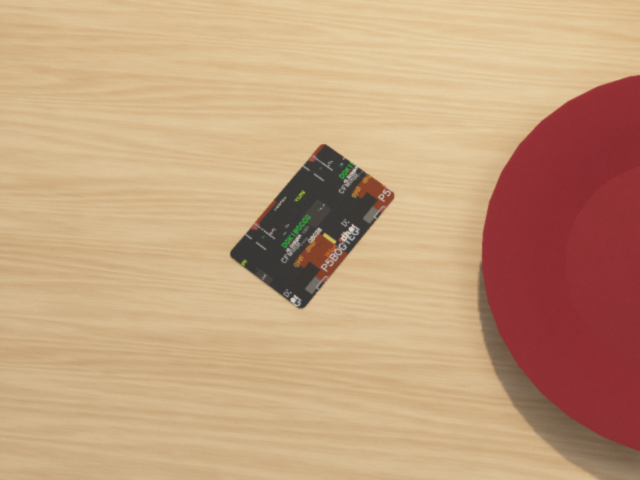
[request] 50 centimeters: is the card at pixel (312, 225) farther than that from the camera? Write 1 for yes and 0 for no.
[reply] 1
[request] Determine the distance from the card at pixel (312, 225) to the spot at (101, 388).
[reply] ~15 centimeters
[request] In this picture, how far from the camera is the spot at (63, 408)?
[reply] Close to 73 centimeters.
